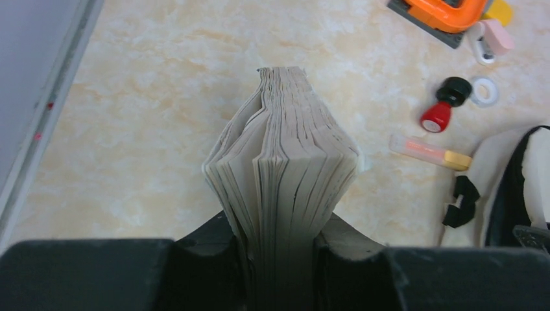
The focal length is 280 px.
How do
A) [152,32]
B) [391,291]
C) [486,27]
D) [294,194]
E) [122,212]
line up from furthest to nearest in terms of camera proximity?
[486,27] > [152,32] > [122,212] > [294,194] > [391,291]

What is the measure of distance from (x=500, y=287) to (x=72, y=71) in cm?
43.5

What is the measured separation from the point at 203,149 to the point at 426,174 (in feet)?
0.99

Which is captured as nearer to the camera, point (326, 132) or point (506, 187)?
point (326, 132)

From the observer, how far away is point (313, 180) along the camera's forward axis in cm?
7.8

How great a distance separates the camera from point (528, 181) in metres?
0.32

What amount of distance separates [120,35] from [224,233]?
377 mm

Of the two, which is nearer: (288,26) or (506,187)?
(506,187)

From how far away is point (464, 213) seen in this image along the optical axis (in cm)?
34.5

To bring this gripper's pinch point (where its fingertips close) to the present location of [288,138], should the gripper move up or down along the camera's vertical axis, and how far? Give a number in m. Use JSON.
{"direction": "up", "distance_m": 0.024}

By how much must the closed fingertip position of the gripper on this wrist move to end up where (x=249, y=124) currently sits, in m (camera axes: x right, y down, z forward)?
(-0.010, -0.030, -0.053)

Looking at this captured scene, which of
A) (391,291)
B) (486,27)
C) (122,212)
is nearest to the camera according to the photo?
(391,291)

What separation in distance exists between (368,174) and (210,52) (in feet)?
0.87

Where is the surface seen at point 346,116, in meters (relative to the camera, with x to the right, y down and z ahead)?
(0.091, -0.054, 0.383)

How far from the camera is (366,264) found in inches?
1.64

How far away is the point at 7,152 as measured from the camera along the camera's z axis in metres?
0.32

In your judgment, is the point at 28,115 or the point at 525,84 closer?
the point at 28,115

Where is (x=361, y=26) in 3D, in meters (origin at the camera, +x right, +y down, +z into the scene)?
(0.122, -0.193, 0.415)

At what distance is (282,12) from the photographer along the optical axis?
399 mm

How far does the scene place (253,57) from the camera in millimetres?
379

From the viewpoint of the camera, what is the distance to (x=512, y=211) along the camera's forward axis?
1.041ft

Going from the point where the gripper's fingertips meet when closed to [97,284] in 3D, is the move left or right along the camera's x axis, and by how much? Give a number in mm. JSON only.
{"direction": "left", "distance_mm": 20}

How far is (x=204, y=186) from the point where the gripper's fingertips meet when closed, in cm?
21.0

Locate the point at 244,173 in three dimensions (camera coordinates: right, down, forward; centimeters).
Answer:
(-1.0, 0.5, 7.7)

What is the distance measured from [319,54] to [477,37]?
25.5cm

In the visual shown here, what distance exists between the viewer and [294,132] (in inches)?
3.48

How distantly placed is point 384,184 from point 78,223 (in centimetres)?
37.2
